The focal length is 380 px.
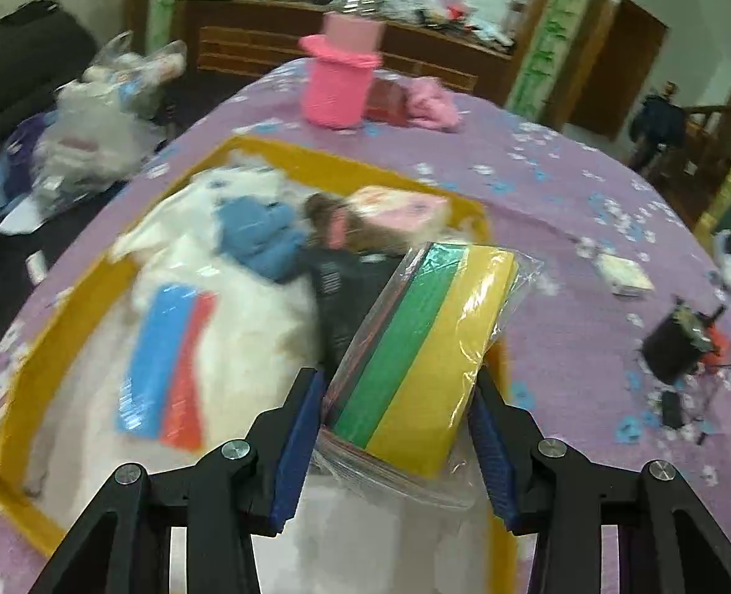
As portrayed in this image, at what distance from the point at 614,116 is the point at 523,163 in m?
4.89

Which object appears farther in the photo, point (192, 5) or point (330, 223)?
point (192, 5)

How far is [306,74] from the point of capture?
1.966 feet

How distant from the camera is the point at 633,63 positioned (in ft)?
10.65

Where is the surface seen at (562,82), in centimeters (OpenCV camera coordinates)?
(74.5, -82.0, 115.7)

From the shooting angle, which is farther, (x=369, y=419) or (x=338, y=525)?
(x=338, y=525)

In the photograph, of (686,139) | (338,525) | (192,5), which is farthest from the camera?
(686,139)

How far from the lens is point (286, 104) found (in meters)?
0.48

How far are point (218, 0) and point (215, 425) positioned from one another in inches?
55.08

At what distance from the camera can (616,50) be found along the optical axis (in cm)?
321.2

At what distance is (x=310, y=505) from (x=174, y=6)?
5.068ft

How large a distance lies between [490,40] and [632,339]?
1178 mm

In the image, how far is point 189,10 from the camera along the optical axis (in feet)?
3.20

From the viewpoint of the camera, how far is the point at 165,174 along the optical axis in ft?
1.04

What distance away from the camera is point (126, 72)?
83.7 centimetres

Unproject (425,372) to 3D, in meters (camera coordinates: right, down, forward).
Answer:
(0.018, 0.023, 0.113)

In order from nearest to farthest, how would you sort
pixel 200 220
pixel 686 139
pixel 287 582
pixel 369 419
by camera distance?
pixel 369 419, pixel 287 582, pixel 200 220, pixel 686 139

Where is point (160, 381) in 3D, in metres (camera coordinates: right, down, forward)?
(-0.101, 0.042, 0.167)

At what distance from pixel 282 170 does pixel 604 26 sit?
1.37 meters

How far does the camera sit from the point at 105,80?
79.5cm

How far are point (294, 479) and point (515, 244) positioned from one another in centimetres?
34.0

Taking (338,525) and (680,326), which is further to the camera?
(680,326)

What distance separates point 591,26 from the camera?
0.95 metres
